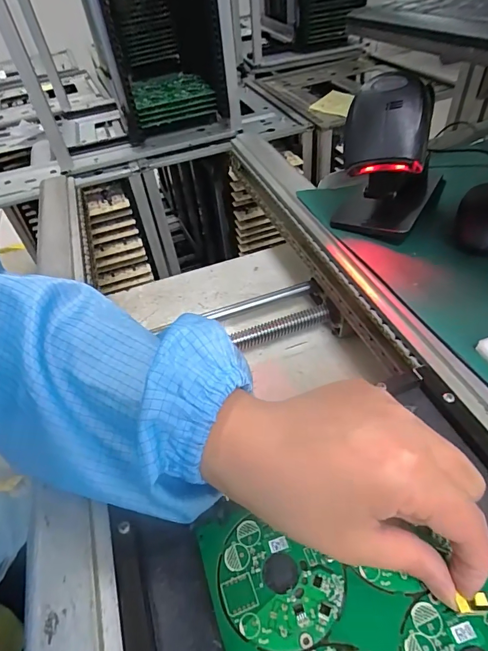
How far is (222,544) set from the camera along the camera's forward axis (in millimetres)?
225

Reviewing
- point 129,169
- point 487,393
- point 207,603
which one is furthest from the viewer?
point 129,169

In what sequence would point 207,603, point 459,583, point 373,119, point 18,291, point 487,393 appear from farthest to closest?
point 373,119
point 487,393
point 18,291
point 207,603
point 459,583

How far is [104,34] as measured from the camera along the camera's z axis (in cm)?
59.5

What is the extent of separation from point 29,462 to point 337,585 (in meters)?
0.19

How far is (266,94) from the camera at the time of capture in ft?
2.89

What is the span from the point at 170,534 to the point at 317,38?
1233 millimetres

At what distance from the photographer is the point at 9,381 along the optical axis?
23.6 cm

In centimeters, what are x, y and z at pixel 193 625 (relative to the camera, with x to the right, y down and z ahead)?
(-2.6, 15.4, 20.1)

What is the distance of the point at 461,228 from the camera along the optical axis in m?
0.36

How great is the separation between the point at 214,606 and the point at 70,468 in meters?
0.11

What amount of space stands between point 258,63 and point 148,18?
0.932 ft

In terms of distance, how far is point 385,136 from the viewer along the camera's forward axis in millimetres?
321

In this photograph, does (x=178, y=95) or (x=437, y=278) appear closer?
(x=437, y=278)

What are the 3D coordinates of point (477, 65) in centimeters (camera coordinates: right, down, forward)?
(26.2, -29.1, 43.8)

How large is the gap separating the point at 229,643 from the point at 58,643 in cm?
8.4

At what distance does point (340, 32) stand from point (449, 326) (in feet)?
3.49

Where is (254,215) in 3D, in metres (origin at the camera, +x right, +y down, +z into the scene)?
(0.020, -0.212, 0.759)

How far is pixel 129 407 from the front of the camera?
21.6 cm

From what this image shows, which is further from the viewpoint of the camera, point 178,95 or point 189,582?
point 178,95

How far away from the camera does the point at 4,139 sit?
801 millimetres

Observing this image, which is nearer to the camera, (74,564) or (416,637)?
(416,637)

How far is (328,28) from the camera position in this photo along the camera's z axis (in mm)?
1029
